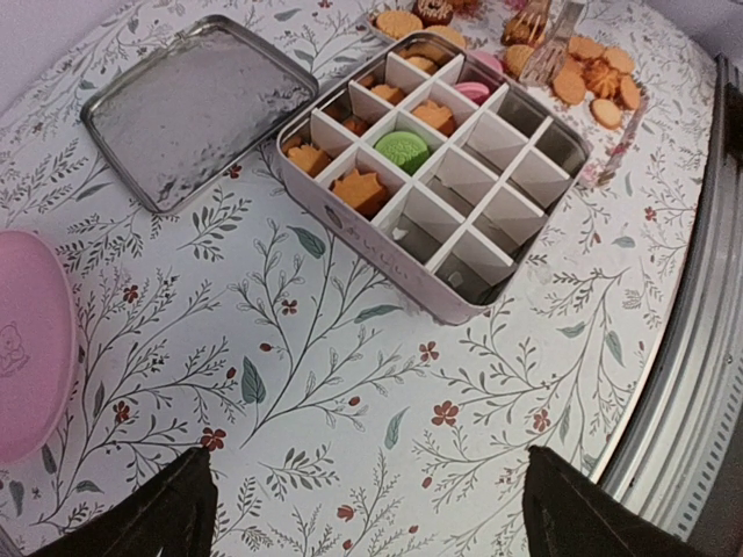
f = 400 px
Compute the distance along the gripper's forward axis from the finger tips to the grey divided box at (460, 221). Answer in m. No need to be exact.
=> Close to 0.18 meters.
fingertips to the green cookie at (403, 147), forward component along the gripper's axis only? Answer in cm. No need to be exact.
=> Roughly 23 centimeters ahead of the tips.
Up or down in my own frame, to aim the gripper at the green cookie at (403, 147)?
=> Shift up.
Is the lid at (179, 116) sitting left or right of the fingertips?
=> Left.
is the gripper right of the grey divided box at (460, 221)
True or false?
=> false
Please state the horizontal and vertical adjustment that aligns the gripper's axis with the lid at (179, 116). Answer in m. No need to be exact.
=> Go 0.17 meters left and 0.08 meters up.
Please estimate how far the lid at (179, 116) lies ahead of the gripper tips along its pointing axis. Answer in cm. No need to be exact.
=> Roughly 28 centimeters.
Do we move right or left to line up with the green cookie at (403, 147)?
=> The answer is right.
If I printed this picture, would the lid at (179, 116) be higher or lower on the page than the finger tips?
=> The lid at (179, 116) is higher in the picture.
